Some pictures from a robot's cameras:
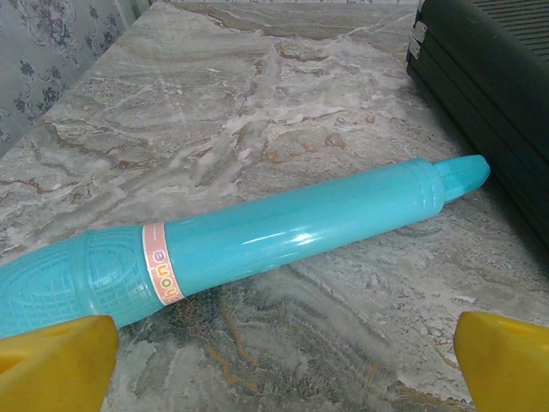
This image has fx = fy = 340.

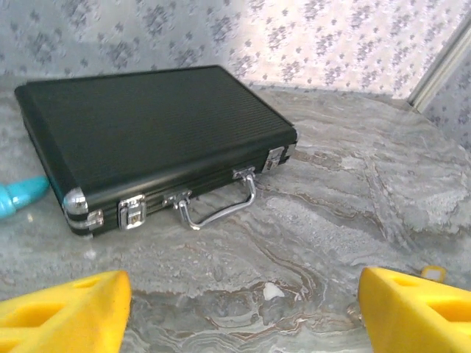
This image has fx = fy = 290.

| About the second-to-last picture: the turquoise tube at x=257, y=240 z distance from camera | 146 mm. |
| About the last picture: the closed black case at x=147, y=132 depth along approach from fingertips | 238 mm. |
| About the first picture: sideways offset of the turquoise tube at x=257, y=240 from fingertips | Left 11 mm. |
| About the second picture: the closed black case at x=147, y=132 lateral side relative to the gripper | Left. |
